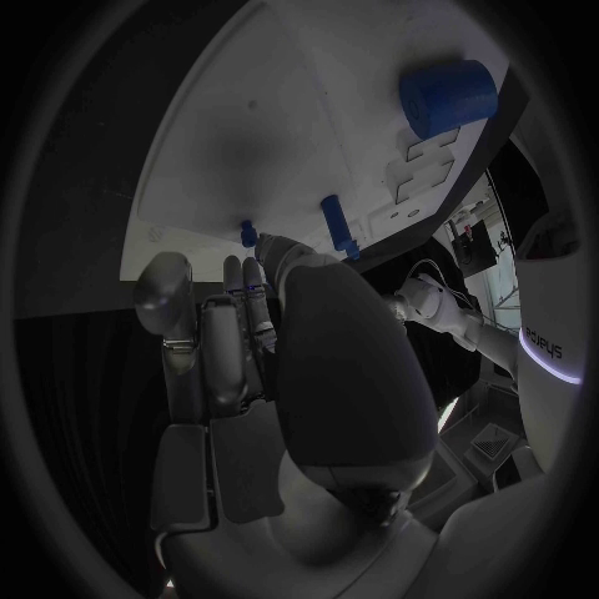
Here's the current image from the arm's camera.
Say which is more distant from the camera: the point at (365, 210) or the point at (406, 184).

The point at (365, 210).

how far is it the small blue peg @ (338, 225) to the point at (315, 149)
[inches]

Just about 2.2 inches.

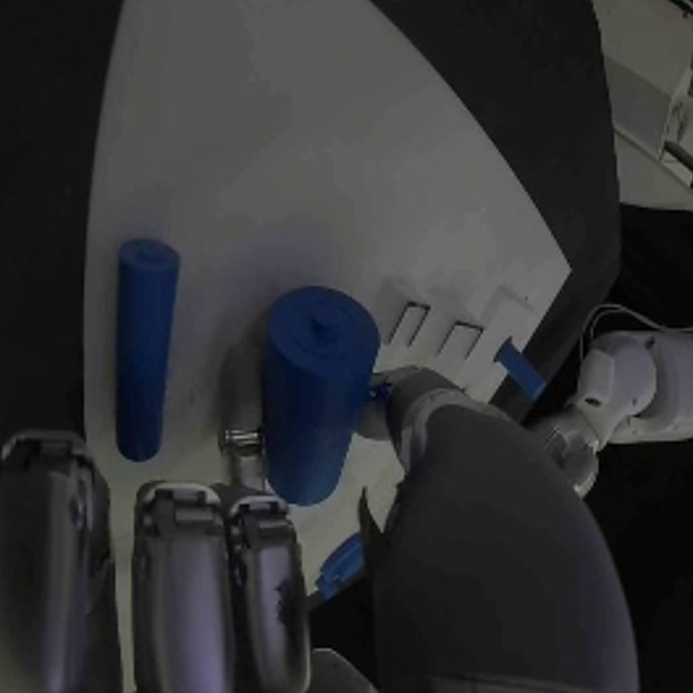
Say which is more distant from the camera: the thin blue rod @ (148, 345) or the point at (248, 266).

The point at (248, 266).

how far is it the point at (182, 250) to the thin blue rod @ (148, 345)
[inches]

Just about 0.9 inches.

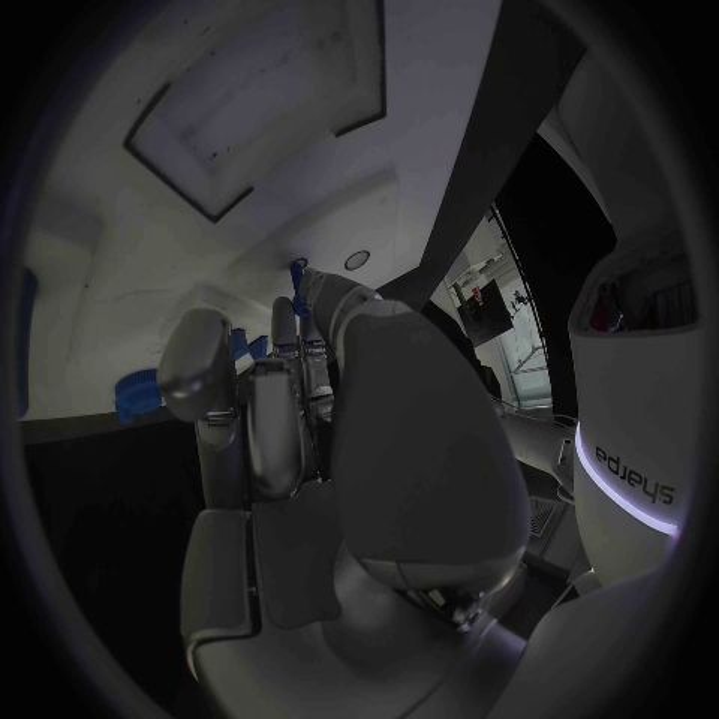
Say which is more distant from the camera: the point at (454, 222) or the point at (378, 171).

The point at (454, 222).

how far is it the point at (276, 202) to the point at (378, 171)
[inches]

Just about 2.2 inches.

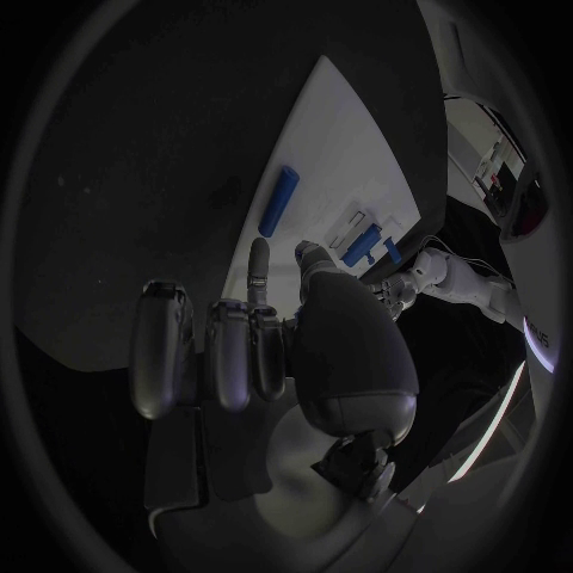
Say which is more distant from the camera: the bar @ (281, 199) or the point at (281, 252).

The point at (281, 252).

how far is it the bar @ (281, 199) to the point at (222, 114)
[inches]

Just about 2.6 inches.

